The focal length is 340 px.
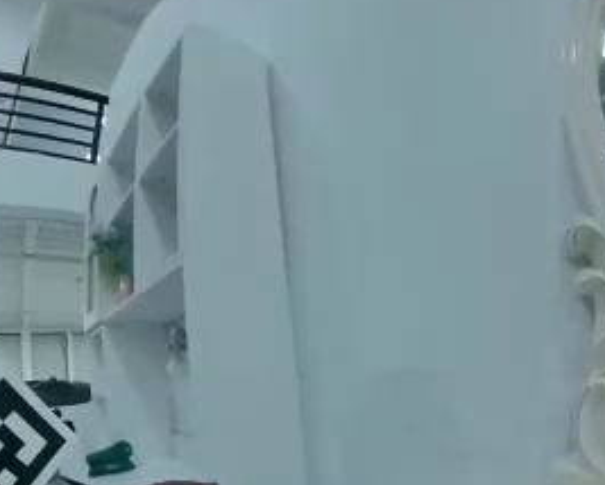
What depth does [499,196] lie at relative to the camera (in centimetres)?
47.6

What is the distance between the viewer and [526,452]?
357 mm

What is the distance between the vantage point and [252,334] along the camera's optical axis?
645mm

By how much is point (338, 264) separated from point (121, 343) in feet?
2.66

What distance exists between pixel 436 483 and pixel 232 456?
1.172 feet

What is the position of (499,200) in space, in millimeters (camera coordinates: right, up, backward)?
(285, 72, -475)

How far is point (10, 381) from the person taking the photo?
5.64 inches

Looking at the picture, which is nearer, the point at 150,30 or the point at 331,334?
the point at 331,334

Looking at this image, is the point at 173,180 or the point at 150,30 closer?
the point at 173,180

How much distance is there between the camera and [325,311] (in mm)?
668

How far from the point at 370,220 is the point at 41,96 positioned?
3506mm

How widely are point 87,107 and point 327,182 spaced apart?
10.568ft

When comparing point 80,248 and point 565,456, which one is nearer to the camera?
point 565,456

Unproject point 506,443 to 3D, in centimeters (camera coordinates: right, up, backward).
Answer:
(29.1, -26.5, -38.1)

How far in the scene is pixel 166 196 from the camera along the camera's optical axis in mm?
917

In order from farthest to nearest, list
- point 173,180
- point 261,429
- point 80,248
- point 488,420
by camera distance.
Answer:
point 80,248 > point 173,180 > point 261,429 > point 488,420

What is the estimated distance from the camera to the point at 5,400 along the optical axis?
13.6cm

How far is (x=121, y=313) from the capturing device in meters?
0.94

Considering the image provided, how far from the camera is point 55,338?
10.632 ft

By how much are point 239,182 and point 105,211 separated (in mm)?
696

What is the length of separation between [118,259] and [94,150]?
93.66 inches

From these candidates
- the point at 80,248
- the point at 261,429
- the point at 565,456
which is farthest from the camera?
the point at 80,248

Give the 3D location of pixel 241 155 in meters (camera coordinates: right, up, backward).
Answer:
(-0.135, 0.197, -0.782)
